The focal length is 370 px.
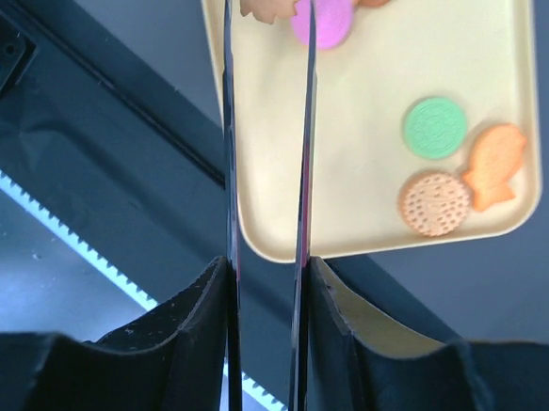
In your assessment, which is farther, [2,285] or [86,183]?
[2,285]

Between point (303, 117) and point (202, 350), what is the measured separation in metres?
0.224

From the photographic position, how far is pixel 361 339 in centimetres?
7.1

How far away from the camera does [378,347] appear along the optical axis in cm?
6.4

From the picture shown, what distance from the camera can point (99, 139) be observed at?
1.002 ft

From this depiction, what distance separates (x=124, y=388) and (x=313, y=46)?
10.32 inches

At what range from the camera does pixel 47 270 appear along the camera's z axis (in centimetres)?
32.6

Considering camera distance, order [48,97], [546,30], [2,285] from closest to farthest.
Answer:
[546,30]
[48,97]
[2,285]

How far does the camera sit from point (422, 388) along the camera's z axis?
0.145 ft

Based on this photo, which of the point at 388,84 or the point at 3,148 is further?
the point at 3,148

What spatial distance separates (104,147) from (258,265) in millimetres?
160

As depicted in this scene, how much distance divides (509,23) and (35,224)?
1.333 feet

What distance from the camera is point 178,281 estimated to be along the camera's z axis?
313 millimetres

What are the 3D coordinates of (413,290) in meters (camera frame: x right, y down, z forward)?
(0.113, 0.069, 0.295)

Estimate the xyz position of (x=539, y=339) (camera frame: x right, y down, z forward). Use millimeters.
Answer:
(213, 108, 289)

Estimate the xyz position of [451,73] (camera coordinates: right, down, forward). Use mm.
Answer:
(129, -96, 266)

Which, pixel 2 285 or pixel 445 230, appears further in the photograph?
pixel 2 285

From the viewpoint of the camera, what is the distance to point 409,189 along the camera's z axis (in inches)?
10.70

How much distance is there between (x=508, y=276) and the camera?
285mm

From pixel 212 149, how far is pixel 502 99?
0.223 m

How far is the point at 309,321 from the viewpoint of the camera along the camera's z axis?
13.5 cm

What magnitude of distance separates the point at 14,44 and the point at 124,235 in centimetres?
17.4

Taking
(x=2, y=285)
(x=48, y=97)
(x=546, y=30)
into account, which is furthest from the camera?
(x=2, y=285)
